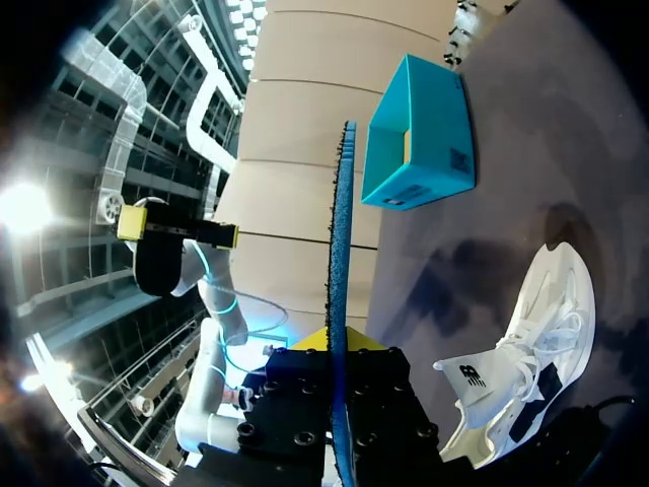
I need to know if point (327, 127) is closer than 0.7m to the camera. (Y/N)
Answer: N
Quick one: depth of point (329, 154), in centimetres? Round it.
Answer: 176cm
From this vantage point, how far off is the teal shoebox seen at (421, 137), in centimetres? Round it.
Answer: 30cm
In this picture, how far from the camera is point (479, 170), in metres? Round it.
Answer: 0.31m
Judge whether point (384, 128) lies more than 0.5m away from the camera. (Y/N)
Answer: Y
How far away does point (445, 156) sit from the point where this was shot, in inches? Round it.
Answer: 12in
